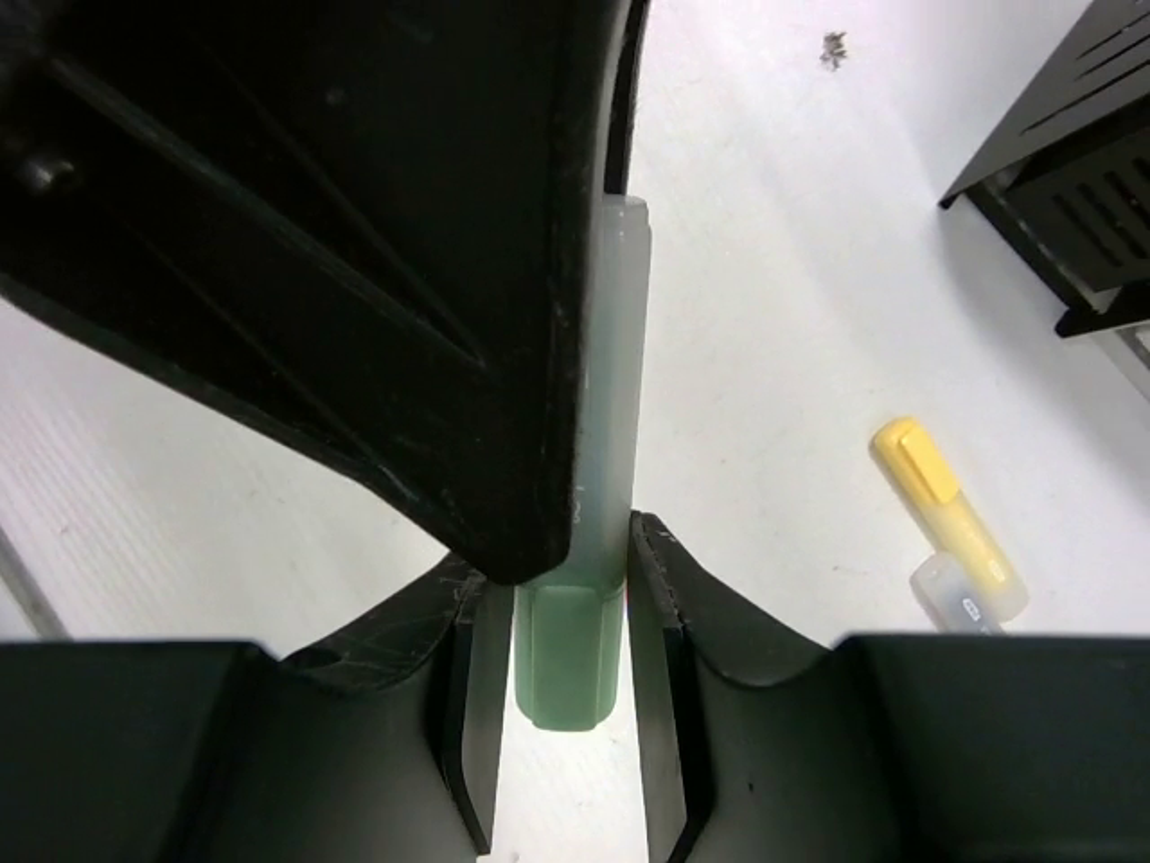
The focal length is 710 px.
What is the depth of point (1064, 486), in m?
0.385
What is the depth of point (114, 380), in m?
0.270
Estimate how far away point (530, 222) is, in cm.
7.2
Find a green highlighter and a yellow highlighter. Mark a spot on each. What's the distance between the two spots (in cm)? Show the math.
Green highlighter: pixel (568, 612), depth ≈ 14.1 cm
Yellow highlighter: pixel (904, 444), depth ≈ 34.1 cm
Offset in the image plane ≈ 16.5 cm
Depth offset = 34.1 - 14.1 = 20.0 cm
Total distance = √(offset in the image plane² + depth offset²) = √(16.5² + 20.0²) = 25.9 cm
